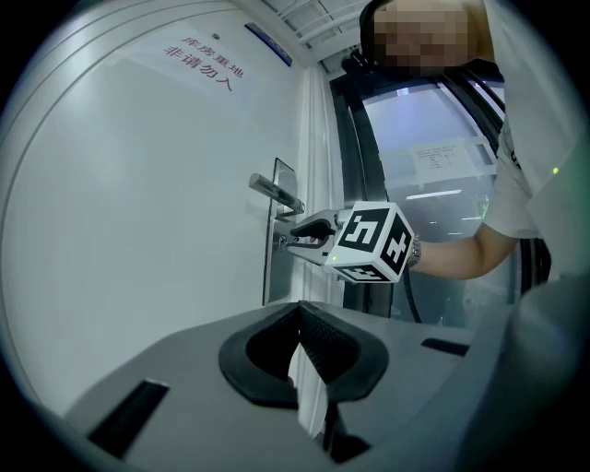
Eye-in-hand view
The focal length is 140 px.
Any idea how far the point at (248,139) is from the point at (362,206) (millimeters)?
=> 260 mm
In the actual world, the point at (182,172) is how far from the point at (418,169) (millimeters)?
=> 874 mm
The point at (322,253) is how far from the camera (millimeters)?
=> 210 mm
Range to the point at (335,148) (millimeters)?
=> 577 mm
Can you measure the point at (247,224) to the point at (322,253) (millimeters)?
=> 139 mm
